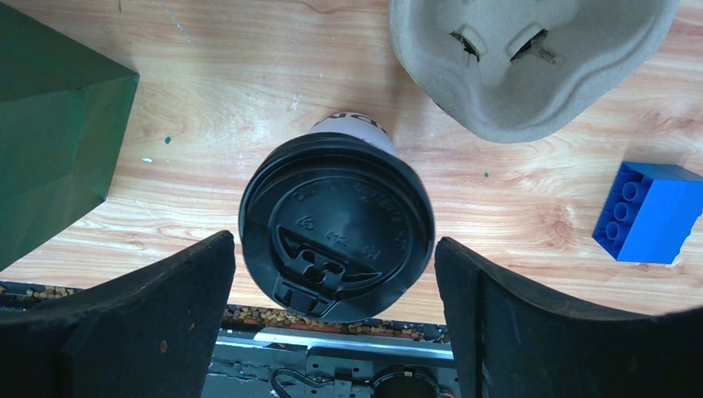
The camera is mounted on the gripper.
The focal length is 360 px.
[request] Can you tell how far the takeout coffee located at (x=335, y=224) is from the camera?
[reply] 136 mm
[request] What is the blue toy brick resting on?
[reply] A wood-grain surface
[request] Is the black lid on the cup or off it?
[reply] On the cup
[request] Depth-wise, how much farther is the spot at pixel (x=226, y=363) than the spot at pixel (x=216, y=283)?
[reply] 238 mm
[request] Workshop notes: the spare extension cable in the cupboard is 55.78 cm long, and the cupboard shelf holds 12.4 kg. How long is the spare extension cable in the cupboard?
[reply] 55.78 cm
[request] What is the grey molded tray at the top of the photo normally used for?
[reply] It is normally used for carrying drinks.
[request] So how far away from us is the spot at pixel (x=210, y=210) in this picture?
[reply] 286 mm
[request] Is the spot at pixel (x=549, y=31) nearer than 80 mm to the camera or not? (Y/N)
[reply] N
